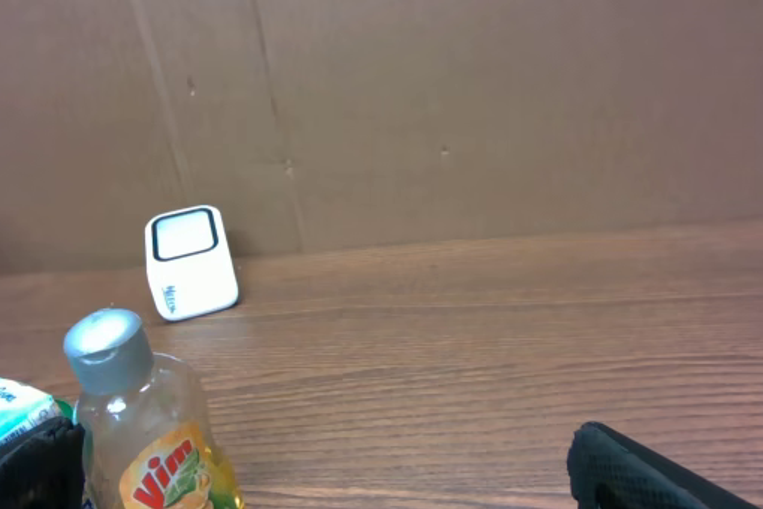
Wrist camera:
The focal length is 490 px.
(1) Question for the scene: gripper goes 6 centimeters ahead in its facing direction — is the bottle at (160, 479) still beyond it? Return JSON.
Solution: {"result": true}
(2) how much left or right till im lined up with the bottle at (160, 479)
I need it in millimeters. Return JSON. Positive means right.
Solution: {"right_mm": -79}
